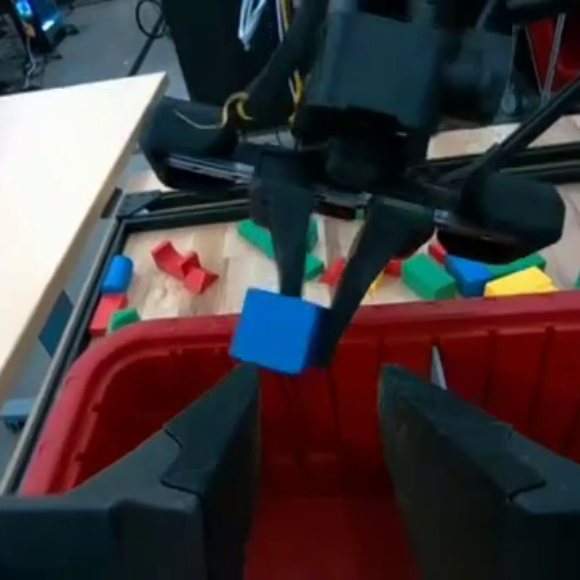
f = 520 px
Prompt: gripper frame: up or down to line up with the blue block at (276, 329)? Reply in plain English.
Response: For pointing at the blue block at (276, 329), the required vertical shift in the end effector's frame is down.

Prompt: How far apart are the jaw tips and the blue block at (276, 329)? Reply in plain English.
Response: From the fingertips, the distance to the blue block at (276, 329) comes to 0.110 metres.

